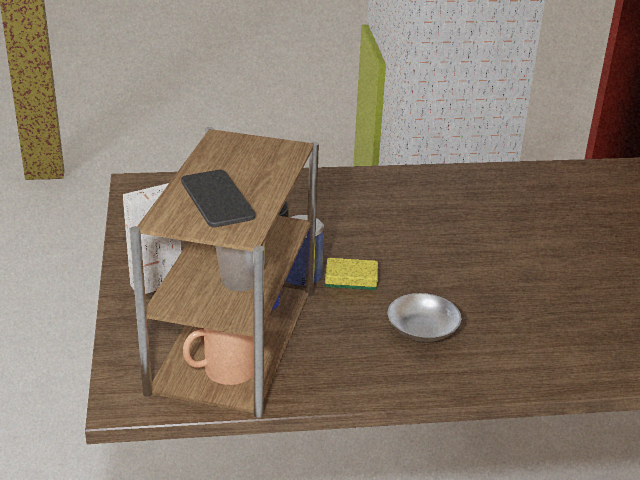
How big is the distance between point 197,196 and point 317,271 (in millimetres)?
403

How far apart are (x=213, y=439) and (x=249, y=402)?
89.7 centimetres

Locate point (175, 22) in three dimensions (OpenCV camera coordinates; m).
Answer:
(-0.670, -1.008, 4.673)

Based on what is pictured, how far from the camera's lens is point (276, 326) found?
1.70 metres

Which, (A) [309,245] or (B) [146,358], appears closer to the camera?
(B) [146,358]

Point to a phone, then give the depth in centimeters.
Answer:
(217, 198), 145.4 centimeters

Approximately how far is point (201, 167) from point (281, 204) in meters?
0.16

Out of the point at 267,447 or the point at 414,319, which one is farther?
the point at 267,447

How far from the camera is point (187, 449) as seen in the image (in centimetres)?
236.1

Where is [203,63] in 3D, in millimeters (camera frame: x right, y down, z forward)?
(-495, -750, 4281)

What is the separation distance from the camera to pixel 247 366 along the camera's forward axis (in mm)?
1563

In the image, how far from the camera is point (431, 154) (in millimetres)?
2633

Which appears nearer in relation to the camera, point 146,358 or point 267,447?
point 146,358

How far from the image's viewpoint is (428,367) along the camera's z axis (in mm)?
1629

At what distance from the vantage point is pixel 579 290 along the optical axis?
182.6 cm

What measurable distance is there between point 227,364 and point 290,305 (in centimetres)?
23.4

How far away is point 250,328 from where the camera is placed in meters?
1.45

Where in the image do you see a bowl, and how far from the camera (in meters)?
(424, 317), 1.735 meters

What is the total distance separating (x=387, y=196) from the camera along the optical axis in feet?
6.85
